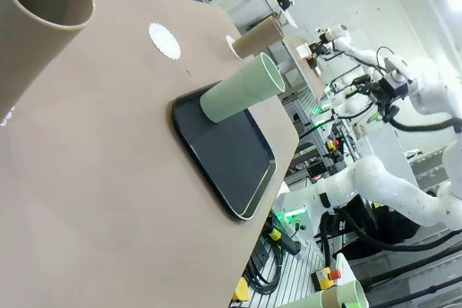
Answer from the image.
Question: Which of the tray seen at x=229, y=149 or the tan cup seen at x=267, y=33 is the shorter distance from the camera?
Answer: The tray

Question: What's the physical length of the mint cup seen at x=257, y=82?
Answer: ~0.172 meters

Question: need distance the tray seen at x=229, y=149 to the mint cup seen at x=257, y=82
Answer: ~0.165 meters

